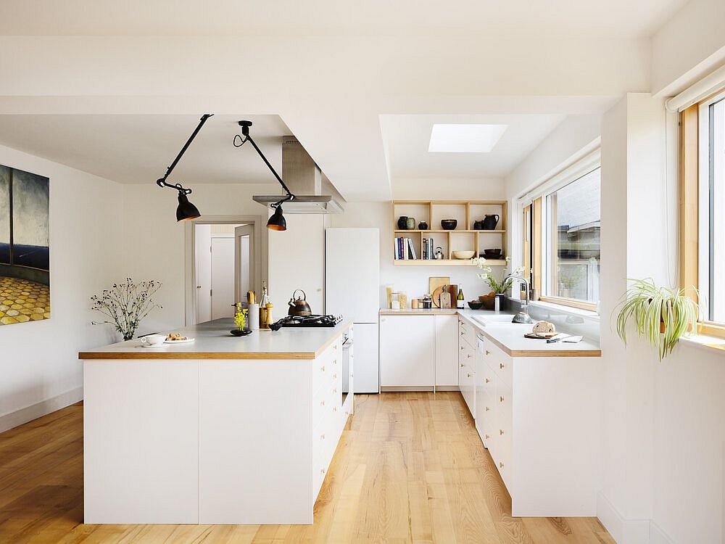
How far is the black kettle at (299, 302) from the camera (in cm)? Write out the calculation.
Edges: (299, 289), (299, 316)
Real size ≈ 21.4 cm
Size in the image = 316 - 289 = 27 px
Focal length ≈ 540 px
Distance = focal length · real size / size in the image = 540 · 21.4 / 27 = 428.0 cm
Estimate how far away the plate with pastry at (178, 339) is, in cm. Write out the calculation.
Edges: (165, 340), (194, 338)
Real size ≈ 17.1 cm
Size in the image = √((194 - 165)² + (340 - 338)²) = 29 px
Distance = focal length · real size / size in the image = 540 · 17.1 / 29 = 318.4 cm
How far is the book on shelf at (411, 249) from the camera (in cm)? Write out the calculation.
Edges: (408, 238), (414, 259)
Real size ≈ 25.7 cm
Size in the image = √((414 - 408)² + (259 - 238)²) = 22 px
Distance = focal length · real size / size in the image = 540 · 25.7 / 22 = 630.8 cm
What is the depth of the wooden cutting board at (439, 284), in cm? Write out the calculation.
Edges: (428, 282), (450, 282)
Real size ≈ 26.2 cm
Size in the image = 450 - 428 = 22 px
Distance = focal length · real size / size in the image = 540 · 26.2 / 22 = 643.1 cm
